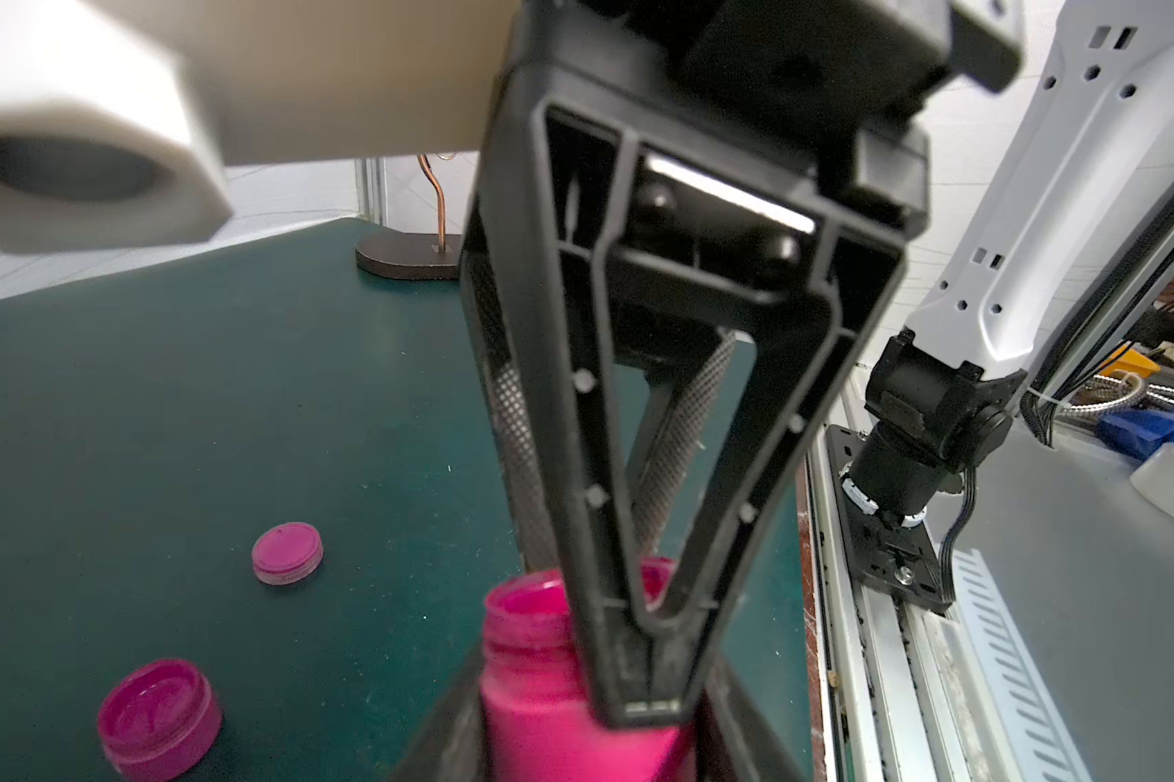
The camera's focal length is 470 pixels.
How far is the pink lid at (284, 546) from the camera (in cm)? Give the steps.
Actual size ≈ 3.4 cm
Opposite edges: (277, 525), (296, 580)
Apparent size = √((296 - 277)² + (580 - 525)²) = 58 px
Distance from the camera = focal length · actual size / apparent size = 470 · 3.4 / 58 = 27.6 cm
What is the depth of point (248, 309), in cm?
47.2
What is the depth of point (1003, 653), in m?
0.315
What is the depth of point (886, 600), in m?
0.338
